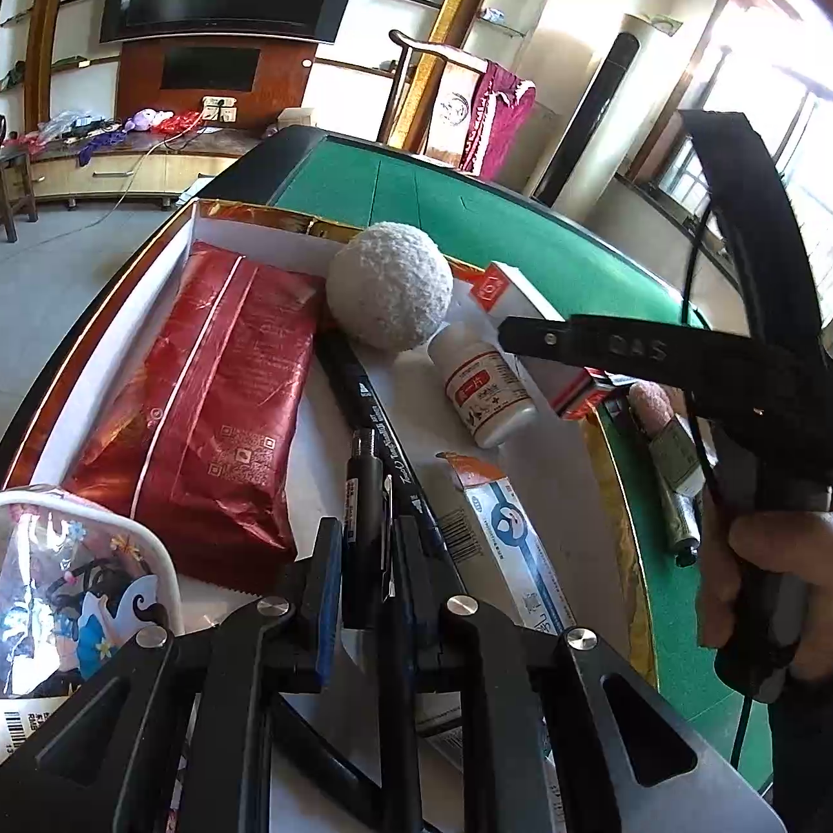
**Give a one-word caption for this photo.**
Gripping

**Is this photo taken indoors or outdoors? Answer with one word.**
Indoors

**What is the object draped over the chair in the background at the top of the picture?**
A dark red cloth

